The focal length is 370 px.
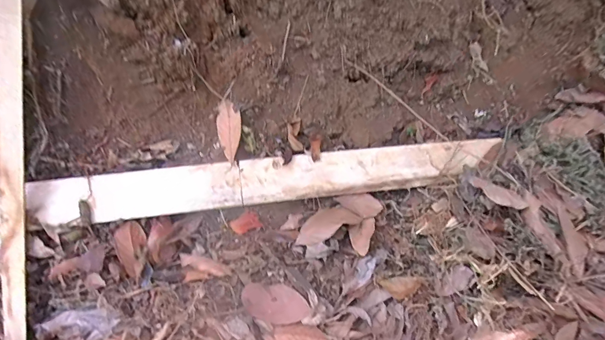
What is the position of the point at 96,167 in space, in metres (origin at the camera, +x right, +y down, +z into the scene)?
(-0.417, -0.004, 0.755)

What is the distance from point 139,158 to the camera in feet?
2.460

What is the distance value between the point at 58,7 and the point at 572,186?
1.111m

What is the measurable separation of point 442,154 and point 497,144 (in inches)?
5.44

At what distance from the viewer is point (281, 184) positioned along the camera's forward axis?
0.780 metres

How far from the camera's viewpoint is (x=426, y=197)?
809 millimetres

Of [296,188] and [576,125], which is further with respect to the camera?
[576,125]

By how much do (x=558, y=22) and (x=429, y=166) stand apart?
498mm

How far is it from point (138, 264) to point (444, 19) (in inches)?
31.51

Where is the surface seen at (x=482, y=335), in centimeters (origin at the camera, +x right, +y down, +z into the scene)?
(35.3, 32.6, 73.2)

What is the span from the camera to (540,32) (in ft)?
2.961

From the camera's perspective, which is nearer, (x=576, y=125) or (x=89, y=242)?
(x=89, y=242)

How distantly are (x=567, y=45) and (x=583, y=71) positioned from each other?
0.353ft

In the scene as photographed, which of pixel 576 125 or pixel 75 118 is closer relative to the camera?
pixel 75 118

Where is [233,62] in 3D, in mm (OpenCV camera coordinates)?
(-144, -224, 773)

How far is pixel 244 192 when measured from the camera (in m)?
0.764

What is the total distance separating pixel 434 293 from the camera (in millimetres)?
766

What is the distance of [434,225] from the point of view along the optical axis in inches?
30.38

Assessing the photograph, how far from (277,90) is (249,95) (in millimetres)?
60

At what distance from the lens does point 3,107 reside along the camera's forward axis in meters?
0.637

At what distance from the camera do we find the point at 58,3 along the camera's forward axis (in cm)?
71.7
